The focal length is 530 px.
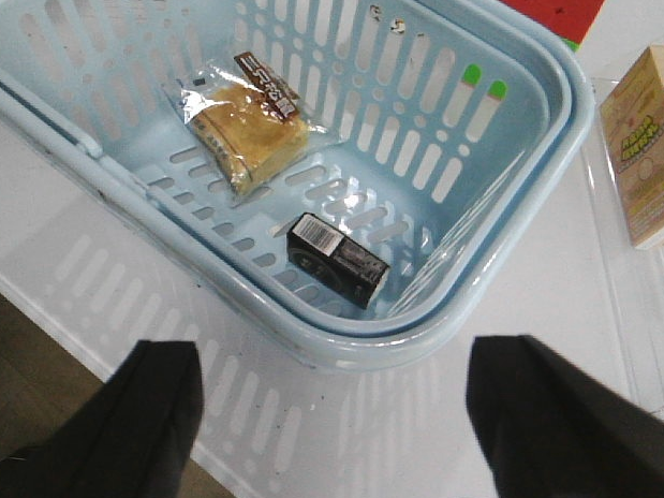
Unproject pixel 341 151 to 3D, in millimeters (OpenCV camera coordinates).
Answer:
(8, -85, 461)

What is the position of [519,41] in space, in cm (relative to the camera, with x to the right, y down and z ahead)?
(10.6, -11.8, 30.0)

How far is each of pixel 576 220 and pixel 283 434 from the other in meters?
0.309

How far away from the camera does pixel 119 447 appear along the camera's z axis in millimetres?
78

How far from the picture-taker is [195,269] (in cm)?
22.5

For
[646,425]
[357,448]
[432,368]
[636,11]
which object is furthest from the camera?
[636,11]

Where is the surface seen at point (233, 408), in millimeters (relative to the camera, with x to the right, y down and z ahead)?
(-69, 111, 373)

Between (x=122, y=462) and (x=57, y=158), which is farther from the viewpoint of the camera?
(x=57, y=158)

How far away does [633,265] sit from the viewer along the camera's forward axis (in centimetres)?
45.6

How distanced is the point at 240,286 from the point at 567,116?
0.191 meters

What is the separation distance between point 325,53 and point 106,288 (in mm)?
243

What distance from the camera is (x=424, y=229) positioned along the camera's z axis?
1.456 ft

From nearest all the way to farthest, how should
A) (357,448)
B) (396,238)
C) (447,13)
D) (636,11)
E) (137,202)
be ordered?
(137,202)
(447,13)
(357,448)
(396,238)
(636,11)

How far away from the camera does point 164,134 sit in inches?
18.05

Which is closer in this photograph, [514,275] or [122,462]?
[122,462]

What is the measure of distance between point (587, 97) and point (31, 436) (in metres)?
1.162

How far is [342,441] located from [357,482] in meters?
0.027

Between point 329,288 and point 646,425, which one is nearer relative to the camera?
point 646,425

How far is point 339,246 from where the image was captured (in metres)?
0.366

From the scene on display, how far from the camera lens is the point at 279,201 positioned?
442 millimetres

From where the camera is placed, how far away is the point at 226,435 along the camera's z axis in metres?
0.365

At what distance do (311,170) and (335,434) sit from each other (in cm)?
21.6

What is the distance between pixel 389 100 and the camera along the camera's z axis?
38.7 cm
